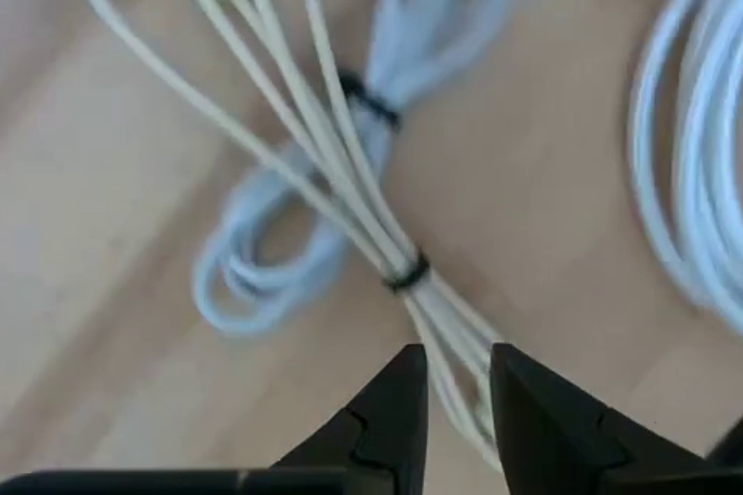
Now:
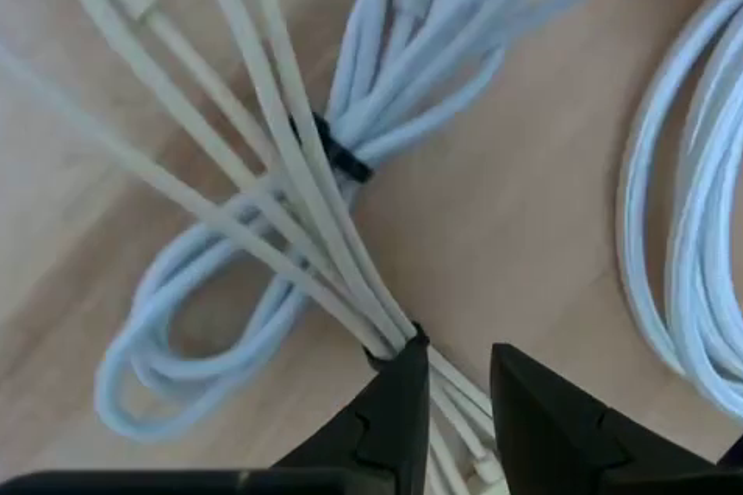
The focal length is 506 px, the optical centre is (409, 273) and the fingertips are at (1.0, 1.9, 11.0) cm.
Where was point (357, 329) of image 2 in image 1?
[377, 261]
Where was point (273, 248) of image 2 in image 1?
[317, 189]
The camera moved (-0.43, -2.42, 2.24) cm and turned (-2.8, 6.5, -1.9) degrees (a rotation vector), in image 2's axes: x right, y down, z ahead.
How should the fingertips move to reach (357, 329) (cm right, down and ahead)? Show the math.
In image 1: (377, 261)
Lens distortion: small
Corrected for the turn = (377, 261) rotated by (2.8, -6.5, 1.9) degrees = (319, 234)
Disparity in y = 234 - 329 = -95 px
Pixels from centre = 234 - 273 = -39 px
Depth = (focal length · move down - pixels from centre · move ahead) / disparity = (506 · (-2.42) - (-39) · 2.24) / (-95) = (-1224.52 - (-87.36)) / (-95) = -1137.16 / (-95) = 12.0 cm
Right of the camera = (x - centre x) · depth / focal length = (357 - 409) · 12.0 / 506 = -1.2 cm
Down from the camera = (y - centre y) · depth / focal length = (329 - 273) · 12.0 / 506 = 1.3 cm
Offset = (right, down, depth) - fingertips = (-1.2, 1.3, 12.0) - (1.0, 1.9, 11.0) = (-2.2, -0.6, 1.0) cm
Is that point where the fingertips would close? maybe
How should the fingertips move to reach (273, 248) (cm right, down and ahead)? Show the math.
In image 1: (317, 189)
Lens distortion: small
Corrected for the turn = (317, 189) rotated by (2.8, -6.5, 1.9) degrees = (258, 157)
Disparity in y = 157 - 248 = -91 px
Pixels from centre = 157 - 273 = -116 px
Depth = (focal length · move down - pixels from centre · move ahead) / disparity = (506 · (-2.42) - (-116) · 2.24) / (-91) = (-1224.52 - (-259.84)) / (-91) = -964.68 / (-91) = 10.6 cm
Right of the camera = (x - centre x) · depth / focal length = (273 - 409) · 10.6 / 506 = -2.8 cm
Down from the camera = (y - centre y) · depth / focal length = (248 - 273) · 10.6 / 506 = -0.5 cm
Offset = (right, down, depth) - fingertips = (-2.8, -0.5, 10.6) - (1.0, 1.9, 11.0) = (-3.8, -2.4, -0.4) cm
Is that point where the fingertips would close? no
